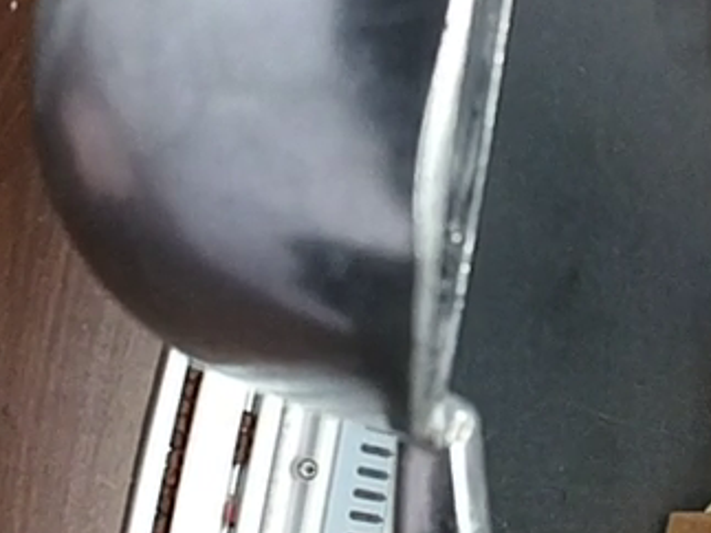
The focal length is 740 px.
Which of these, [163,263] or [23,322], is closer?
[163,263]

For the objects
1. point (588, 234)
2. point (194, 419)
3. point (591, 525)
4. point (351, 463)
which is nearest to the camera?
point (194, 419)

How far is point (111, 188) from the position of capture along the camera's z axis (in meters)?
0.073

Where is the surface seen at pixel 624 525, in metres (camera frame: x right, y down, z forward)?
(0.162, 0.164, 0.420)

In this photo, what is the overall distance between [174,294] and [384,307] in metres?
0.023

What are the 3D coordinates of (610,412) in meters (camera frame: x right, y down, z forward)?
(0.156, 0.093, 0.433)

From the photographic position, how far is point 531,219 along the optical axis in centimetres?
43.4

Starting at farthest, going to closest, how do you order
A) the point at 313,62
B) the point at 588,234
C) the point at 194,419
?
the point at 588,234, the point at 194,419, the point at 313,62

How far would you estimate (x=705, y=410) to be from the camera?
1.570ft

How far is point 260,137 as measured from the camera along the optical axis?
67mm

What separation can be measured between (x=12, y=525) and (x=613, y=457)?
1.098 ft

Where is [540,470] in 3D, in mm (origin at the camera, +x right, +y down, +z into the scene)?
(102, 116, 398)

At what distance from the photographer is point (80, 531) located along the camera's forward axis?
284 millimetres

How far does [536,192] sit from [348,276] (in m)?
0.391

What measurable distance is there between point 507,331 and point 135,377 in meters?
0.206

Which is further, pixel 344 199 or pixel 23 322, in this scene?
pixel 23 322

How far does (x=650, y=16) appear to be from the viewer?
1.801 ft

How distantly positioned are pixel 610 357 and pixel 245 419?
23.8 centimetres

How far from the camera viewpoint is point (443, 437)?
80 millimetres

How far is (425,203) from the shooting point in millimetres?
64

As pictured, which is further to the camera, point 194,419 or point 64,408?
point 194,419

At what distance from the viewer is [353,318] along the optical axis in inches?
2.77

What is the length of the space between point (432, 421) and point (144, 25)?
0.051 meters
